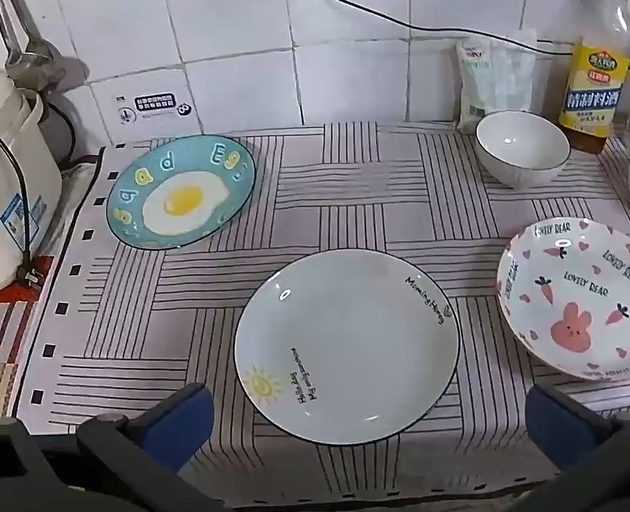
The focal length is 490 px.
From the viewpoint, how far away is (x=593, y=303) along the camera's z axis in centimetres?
44.5

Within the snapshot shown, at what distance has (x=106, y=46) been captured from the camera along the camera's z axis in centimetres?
59.3

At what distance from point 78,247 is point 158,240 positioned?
12.6 cm

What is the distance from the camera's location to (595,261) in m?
0.476

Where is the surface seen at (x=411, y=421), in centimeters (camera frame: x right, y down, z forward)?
(7.7, 13.4, 37.4)

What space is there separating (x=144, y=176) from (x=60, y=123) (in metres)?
0.195

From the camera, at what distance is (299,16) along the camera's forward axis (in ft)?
1.877

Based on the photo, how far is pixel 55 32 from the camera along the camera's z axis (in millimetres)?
565

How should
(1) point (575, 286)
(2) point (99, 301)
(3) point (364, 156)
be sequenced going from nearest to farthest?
(1) point (575, 286)
(2) point (99, 301)
(3) point (364, 156)

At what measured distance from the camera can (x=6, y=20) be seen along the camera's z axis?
0.518 m

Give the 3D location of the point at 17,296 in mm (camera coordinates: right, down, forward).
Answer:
(-395, 49, 556)

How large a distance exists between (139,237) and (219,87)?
0.241 meters

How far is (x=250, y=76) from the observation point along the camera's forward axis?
64.2cm

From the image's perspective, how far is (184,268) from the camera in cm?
55.0

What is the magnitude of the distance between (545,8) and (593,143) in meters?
0.203

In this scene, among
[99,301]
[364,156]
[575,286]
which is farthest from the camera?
[364,156]

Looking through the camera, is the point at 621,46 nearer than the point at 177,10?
Yes

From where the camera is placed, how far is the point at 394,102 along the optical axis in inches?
26.44

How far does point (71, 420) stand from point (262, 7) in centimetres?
52.9

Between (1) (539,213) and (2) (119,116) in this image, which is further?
(2) (119,116)

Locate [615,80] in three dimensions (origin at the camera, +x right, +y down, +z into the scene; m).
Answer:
(0.380, -0.234, 0.511)

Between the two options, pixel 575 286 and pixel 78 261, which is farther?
pixel 78 261

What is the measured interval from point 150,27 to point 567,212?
1.929 ft
